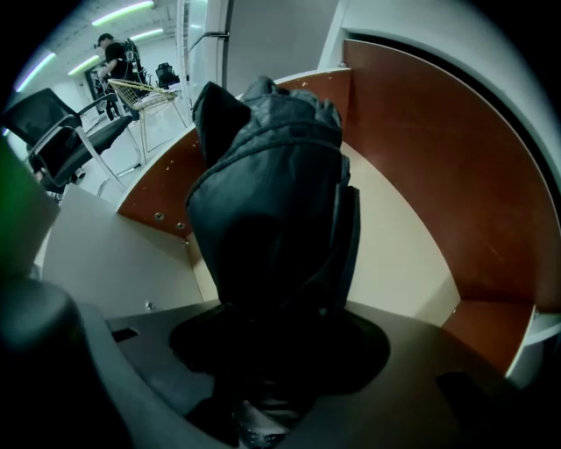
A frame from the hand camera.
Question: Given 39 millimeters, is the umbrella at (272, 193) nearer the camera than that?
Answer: no

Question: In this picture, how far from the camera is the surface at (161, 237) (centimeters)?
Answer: The surface at (161, 237) sits about 12.9 centimeters away.

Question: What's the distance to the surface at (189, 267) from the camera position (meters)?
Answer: I'd say 0.151 meters.

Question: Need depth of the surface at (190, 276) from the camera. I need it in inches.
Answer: I'd say 5.7 inches.

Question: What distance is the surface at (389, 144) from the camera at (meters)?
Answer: I'd estimate 0.100 meters.

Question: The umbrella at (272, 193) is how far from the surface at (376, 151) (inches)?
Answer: Straight line: 5.9 inches.

